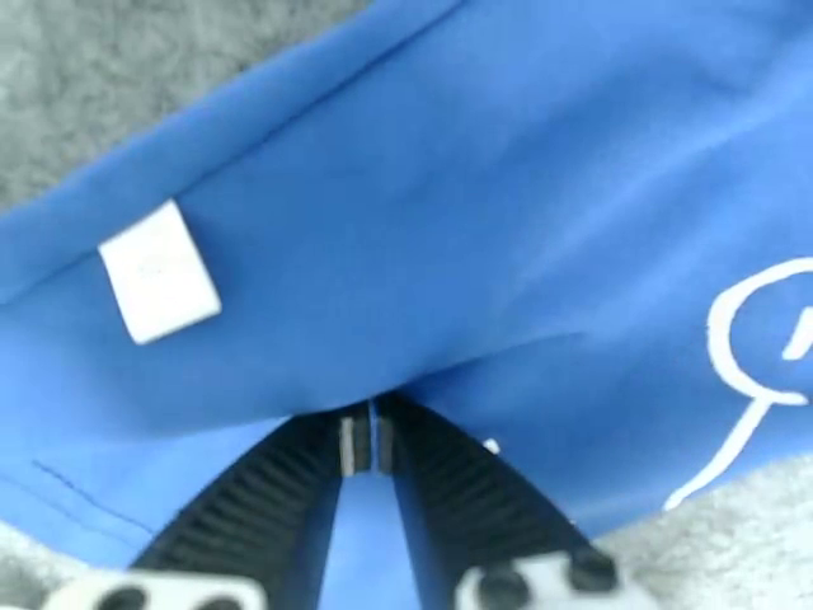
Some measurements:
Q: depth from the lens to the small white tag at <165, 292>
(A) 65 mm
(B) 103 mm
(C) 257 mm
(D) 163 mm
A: (B)
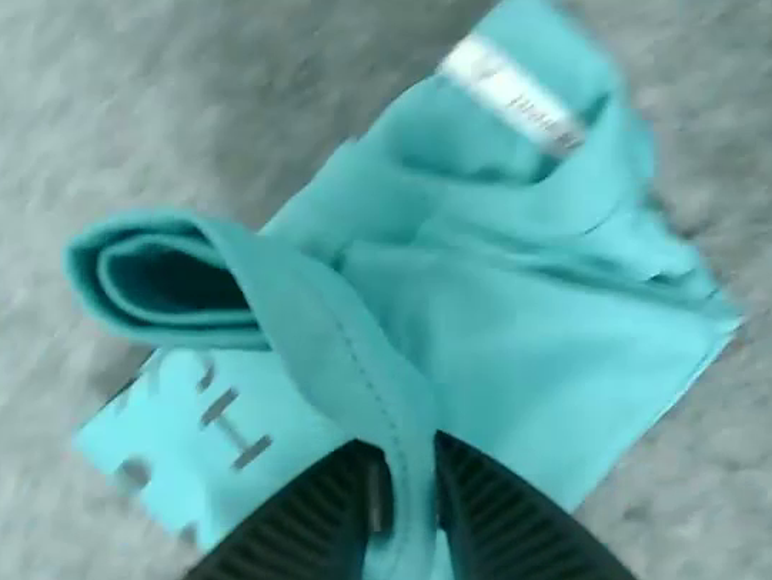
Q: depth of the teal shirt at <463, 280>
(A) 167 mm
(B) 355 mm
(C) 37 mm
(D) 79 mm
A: (A)
